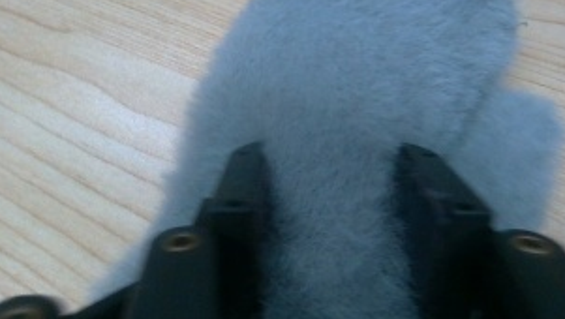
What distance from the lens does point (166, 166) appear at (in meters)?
0.12

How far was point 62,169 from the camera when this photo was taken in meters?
0.12

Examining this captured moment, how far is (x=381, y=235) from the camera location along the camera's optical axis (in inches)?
3.66

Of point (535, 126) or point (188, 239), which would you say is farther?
point (535, 126)

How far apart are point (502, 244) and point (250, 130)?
0.07 m

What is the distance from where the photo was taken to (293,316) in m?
0.09

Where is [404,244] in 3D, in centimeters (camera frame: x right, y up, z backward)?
(2.7, -1.9, -9.1)

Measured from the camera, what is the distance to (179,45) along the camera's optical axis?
0.15 m

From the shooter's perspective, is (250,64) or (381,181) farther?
(250,64)

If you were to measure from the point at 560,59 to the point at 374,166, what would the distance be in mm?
99

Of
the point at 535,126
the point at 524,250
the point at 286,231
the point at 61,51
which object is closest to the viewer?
the point at 524,250

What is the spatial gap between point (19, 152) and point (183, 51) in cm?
6.1

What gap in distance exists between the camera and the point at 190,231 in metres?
0.07

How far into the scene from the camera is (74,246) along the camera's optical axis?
0.366 ft

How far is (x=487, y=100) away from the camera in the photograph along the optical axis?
0.12 m

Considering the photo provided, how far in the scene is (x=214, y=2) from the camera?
0.16 m

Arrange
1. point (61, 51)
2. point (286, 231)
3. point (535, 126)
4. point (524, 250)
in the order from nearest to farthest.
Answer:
point (524, 250) < point (286, 231) < point (535, 126) < point (61, 51)

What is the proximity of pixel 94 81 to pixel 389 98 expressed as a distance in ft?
0.32

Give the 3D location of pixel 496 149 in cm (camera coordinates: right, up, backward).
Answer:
(5.8, 0.3, -10.9)

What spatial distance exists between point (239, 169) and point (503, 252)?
0.170 ft

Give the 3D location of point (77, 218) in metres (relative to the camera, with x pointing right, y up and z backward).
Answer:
(-0.057, -0.017, -0.115)

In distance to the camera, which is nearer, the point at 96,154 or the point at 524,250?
the point at 524,250

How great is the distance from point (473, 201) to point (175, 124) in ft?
0.30
